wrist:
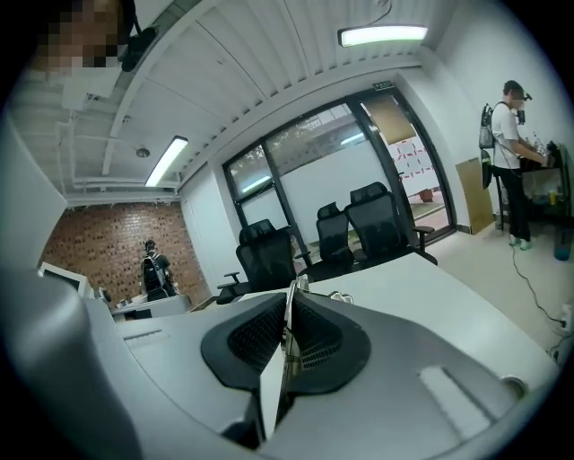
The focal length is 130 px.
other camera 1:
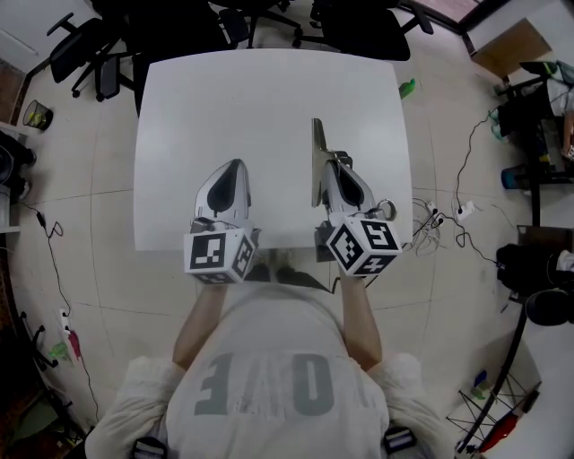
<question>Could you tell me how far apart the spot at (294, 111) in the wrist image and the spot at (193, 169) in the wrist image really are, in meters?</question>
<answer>2.22</answer>
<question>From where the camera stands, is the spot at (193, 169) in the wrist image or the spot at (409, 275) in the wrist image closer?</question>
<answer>spot at (409, 275) in the wrist image</answer>
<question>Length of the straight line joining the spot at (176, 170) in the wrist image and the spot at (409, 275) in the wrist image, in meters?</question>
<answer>3.69</answer>
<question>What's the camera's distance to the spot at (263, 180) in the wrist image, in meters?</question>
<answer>2.31</answer>
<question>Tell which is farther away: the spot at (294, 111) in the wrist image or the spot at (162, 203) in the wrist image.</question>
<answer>spot at (162, 203) in the wrist image</answer>
